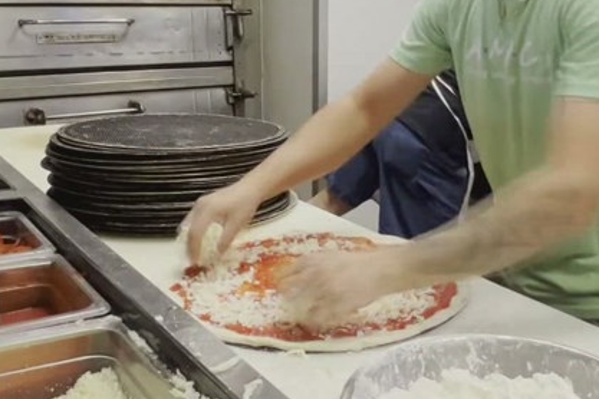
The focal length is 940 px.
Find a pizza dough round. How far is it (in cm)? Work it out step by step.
Position in the image: (275, 309)
Edges: (170, 286), (461, 309)
Span in the image = √((461 − 170)² + (309 − 286)²) = 292 px
Actual span ≈ 45.1 cm
Distance = focal length × actual span ÷ span in the image = 940 × 45.1 ÷ 292 = 145.2 cm
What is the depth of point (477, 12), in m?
1.777
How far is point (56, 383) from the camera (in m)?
1.234
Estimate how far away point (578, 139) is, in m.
1.394
